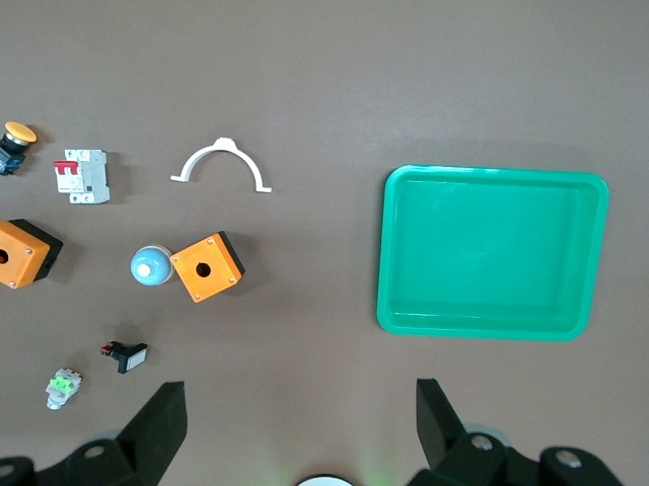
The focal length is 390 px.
Query: Would you mind estimating how wide the orange box seen at (208, 267) is?
Result: About 86 millimeters across.
Query: Would you mind estimating how wide the tray is?
Result: About 327 millimeters across.
Query: The orange box seen at (208, 267) — depth?
Result: Close to 577 millimeters.
Query: Measure the straight-line distance from the orange box seen at (208, 267) to the tray seen at (490, 250).
Result: Around 434 millimeters, point to point.
